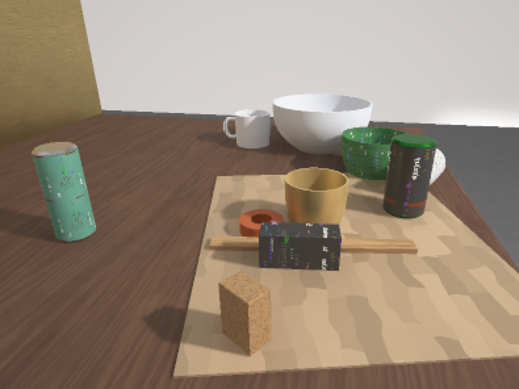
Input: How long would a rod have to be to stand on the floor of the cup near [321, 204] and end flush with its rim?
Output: 0.070 meters
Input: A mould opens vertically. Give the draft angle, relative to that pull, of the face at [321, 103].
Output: 5°
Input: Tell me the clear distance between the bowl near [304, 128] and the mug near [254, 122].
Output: 0.012 meters
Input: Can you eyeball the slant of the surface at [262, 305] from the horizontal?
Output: 89°
